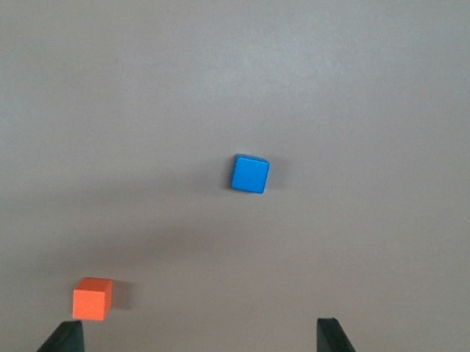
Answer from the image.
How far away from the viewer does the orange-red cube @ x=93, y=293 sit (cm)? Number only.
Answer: 62.3
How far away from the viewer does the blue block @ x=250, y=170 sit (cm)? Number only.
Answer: 59.7
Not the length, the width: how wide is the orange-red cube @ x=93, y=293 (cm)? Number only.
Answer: 5.7
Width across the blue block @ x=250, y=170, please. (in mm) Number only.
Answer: 51
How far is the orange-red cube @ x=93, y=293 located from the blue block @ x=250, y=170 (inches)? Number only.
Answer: 12.3
